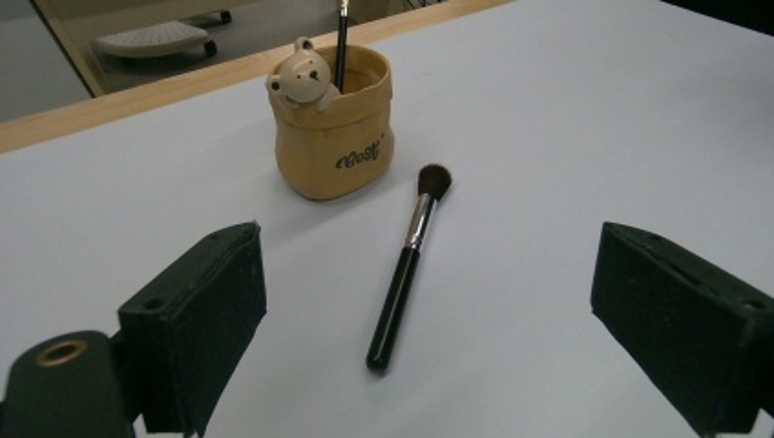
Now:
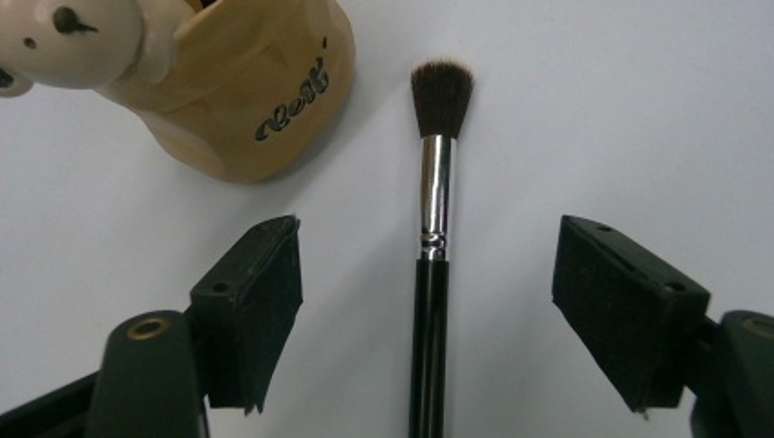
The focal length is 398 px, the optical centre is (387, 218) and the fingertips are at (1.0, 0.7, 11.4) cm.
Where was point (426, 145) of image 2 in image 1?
[420, 198]
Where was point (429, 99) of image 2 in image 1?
[427, 177]
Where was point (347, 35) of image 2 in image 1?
[392, 142]
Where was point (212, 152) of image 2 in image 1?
[310, 164]
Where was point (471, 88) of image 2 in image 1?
[450, 181]
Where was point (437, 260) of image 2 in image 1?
[414, 249]
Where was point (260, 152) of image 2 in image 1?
[333, 176]
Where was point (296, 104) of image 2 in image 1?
[360, 157]
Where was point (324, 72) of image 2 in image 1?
[377, 149]
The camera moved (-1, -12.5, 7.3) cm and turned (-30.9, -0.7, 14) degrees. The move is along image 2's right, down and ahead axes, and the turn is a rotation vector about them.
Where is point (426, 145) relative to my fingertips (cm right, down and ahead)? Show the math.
In image 1: (420, 198)
Lens distortion: small
Without the rotation = (420, 198) rotated by (30.9, 0.7, -14) degrees = (395, -56)
Disparity in y = -56 - 145 = -201 px
Pixels from centre = -56 - 218 = -274 px
Depth = (focal length * move down - pixels from centre * move ahead) / disparity = (398 * (-12.5) - (-274) * 7.3) / (-201) = (-4975 - (-2000.2)) / (-201) = -2974.8 / (-201) = 14.8 cm
Right of the camera = (x - centre x) * depth / focal length = (426 - 387) * 14.8 / 398 = 1.5 cm
Down from the camera = (y - centre y) * depth / focal length = (145 - 218) * 14.8 / 398 = -2.7 cm
From the fingertips = (right, down, depth) - fingertips = (1.5, -2.7, 14.8) - (1.0, 0.7, 11.4) = (0.5, -3.4, 3.4) cm
Between the fingers? no
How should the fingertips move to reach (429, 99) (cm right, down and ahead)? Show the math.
In image 1: (427, 177)
Lens distortion: small
Without the rotation = (427, 177) rotated by (30.9, 0.7, -14) degrees = (397, -90)
Disparity in y = -90 - 99 = -189 px
Pixels from centre = -90 - 218 = -308 px
Depth = (focal length * move down - pixels from centre * move ahead) / disparity = (398 * (-12.5) - (-308) * 7.3) / (-189) = (-4975 - (-2248.4)) / (-189) = -2726.6 / (-189) = 14.4 cm
Right of the camera = (x - centre x) * depth / focal length = (429 - 387) * 14.4 / 398 = 1.5 cm
Down from the camera = (y - centre y) * depth / focal length = (99 - 218) * 14.4 / 398 = -4.3 cm
From the fingertips = (right, down, depth) - fingertips = (1.5, -4.3, 14.4) - (1.0, 0.7, 11.4) = (0.5, -5.0, 3.0) cm
Between the fingers? no
